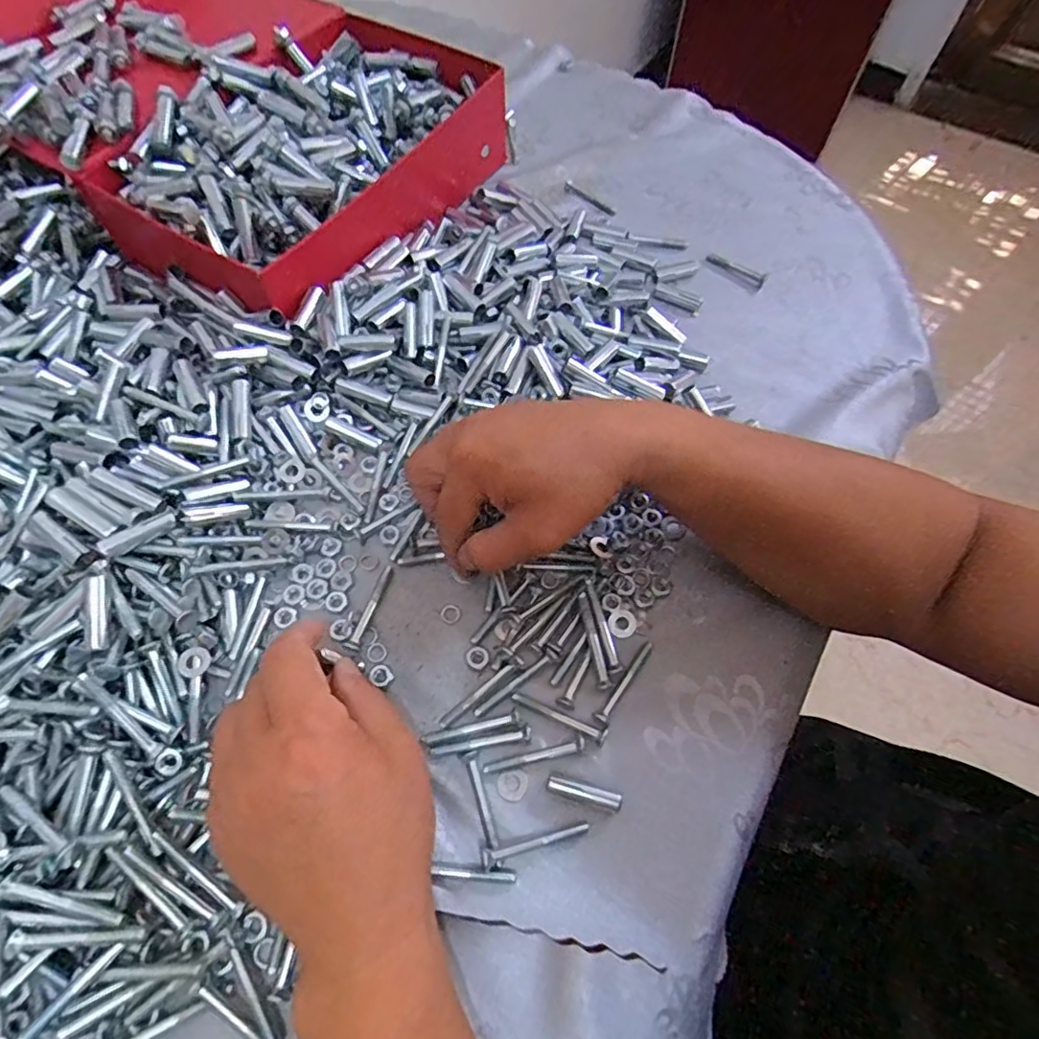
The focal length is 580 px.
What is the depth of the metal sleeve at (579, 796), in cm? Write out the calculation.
Endpoints: (545, 781), (622, 805)
Physical span ≈ 4.2 cm
Span in the image = √((622 - 545)² + (805 - 781)²) = 81 px
Depth = focal length · physical span / span in the image = 580 · 4.2 / 81 = 30.1 cm
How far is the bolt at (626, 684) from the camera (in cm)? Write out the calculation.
Endpoints: (648, 641), (599, 723)
Physical span ≈ 5.5 cm
Span in the image = √((648 - 599)² + (723 - 641)²) = 96 px
Depth = focal length · physical span / span in the image = 580 · 5.5 / 96 = 33.2 cm
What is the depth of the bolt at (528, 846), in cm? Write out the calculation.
Endpoints: (481, 860), (589, 829)
Physical span ≈ 5.7 cm
Span in the image = √((589 - 481)² + (860 - 829)²) = 112 px
Depth = focal length · physical span / span in the image = 580 · 5.7 / 112 = 29.5 cm
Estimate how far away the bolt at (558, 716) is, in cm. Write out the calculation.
Endpoints: (511, 697), (605, 739)
Physical span ≈ 5.7 cm
Span in the image = √((605 - 511)² + (739 - 697)²) = 103 px
Depth = focal length · physical span / span in the image = 580 · 5.7 / 103 = 32.1 cm
